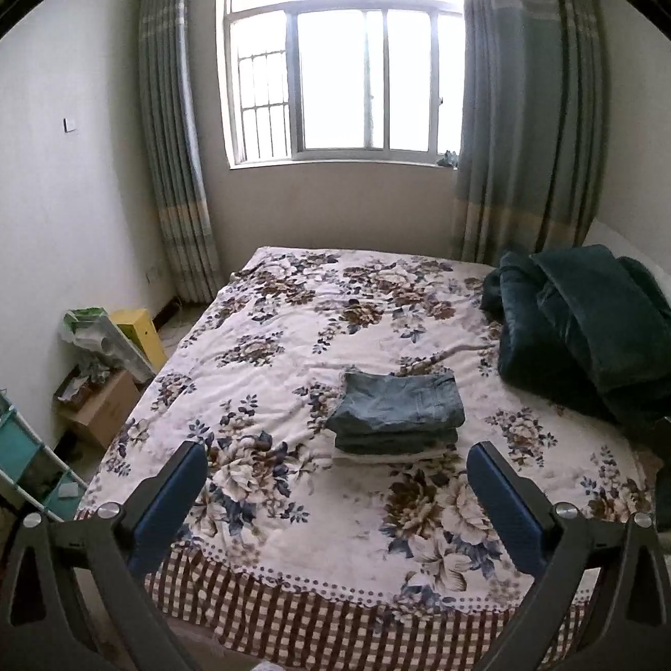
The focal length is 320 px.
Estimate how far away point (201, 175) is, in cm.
164.9
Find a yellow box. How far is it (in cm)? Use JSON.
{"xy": [136, 324], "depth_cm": 149.4}
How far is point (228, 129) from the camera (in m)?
1.565
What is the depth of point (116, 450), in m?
0.781
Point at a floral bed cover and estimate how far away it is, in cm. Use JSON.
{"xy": [311, 560], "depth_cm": 55.8}
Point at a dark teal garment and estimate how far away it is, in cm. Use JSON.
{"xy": [377, 404], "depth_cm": 76.6}
